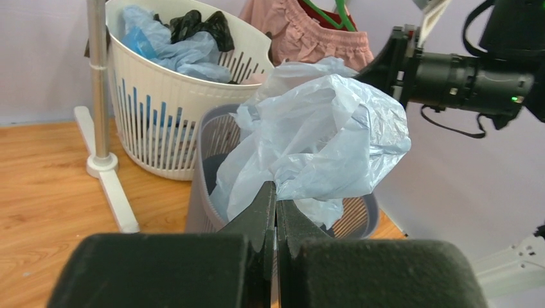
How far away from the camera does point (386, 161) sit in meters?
0.118

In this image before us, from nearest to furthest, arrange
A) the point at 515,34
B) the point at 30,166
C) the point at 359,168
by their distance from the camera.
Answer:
the point at 359,168 → the point at 515,34 → the point at 30,166

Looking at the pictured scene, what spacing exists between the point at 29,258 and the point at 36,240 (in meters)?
0.031

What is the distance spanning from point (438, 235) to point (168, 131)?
799 millimetres

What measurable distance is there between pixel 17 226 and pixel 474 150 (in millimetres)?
993

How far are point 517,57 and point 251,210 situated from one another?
0.303m

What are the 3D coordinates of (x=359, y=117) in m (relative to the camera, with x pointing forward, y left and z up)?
(0.118, -0.035, 0.017)

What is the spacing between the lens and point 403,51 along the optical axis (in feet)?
0.938

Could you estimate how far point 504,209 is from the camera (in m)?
0.685

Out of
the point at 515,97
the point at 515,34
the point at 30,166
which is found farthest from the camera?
the point at 30,166

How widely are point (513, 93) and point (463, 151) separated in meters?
0.535

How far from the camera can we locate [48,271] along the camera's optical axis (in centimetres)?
43.9

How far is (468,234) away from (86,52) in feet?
3.233

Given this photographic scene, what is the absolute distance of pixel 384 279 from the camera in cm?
3.1

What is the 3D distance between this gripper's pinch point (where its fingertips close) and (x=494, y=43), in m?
0.265

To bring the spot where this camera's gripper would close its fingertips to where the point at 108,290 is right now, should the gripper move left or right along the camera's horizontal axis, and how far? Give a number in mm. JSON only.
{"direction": "left", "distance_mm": 18}

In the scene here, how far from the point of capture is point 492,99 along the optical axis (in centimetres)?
27.8

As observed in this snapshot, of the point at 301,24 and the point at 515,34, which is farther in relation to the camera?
the point at 301,24

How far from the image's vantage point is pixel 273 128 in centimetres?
16.1

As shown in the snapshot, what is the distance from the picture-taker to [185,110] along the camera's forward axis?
46.6cm

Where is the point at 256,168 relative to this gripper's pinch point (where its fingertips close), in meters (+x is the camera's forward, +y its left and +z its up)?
(0.015, 0.012, 0.012)

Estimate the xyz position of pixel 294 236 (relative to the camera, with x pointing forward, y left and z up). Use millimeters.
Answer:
(80, -5, -23)

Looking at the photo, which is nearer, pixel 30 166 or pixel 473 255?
pixel 30 166

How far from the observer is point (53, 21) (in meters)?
0.526

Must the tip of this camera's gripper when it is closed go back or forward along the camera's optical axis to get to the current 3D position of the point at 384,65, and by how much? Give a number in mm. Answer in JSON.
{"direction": "forward", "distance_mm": 157}

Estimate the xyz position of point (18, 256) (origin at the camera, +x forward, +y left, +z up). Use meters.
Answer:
(0.438, 0.413, -0.160)
